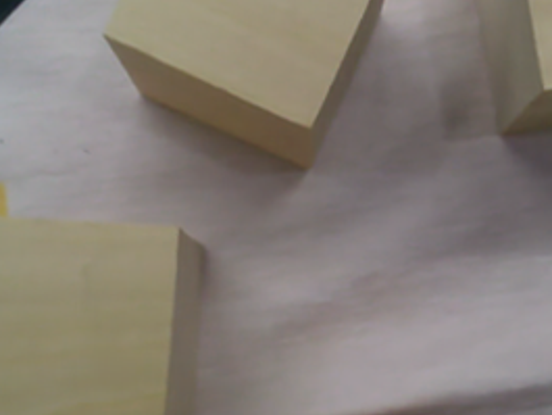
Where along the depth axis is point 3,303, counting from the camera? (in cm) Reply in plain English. The distance from the camera to point 3,303 is 24.6 cm.
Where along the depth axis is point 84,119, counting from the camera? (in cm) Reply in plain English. The distance from the camera to point 84,119 is 31.1 cm.
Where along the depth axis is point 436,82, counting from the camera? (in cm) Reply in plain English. The distance from the camera to point 436,82 is 30.9 cm.
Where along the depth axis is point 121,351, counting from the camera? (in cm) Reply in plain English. The distance from the camera to point 121,351 is 24.4 cm.
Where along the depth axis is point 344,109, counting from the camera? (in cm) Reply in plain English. The distance from the camera to point 344,109 is 30.8 cm.
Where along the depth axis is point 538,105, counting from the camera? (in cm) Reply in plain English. The distance from the camera to point 538,105 is 26.7 cm.
